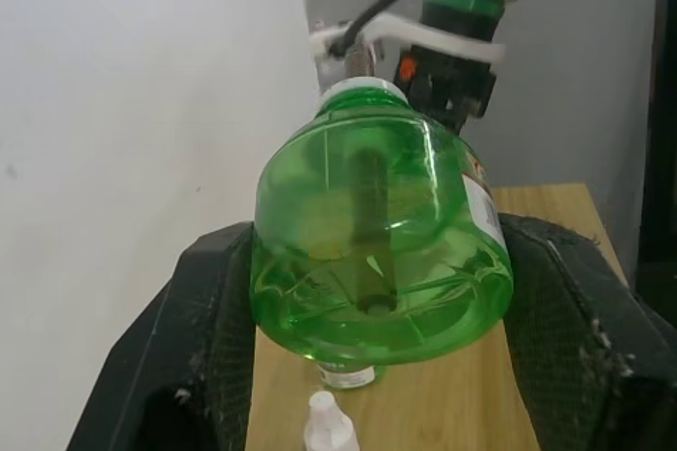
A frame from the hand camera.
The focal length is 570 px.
hey which is further back, the green bottle seen at [380, 259] or the small white cap seen at [333, 448]
small white cap
Does the green bottle seen at [380, 259] have a width larger than 2 centimetres? Return a boolean.
True
If you stretched a string from the small white cap seen at [333, 448] straight to the green bottle seen at [380, 259], how long would it be (centimetres)? Digits only.
23.8
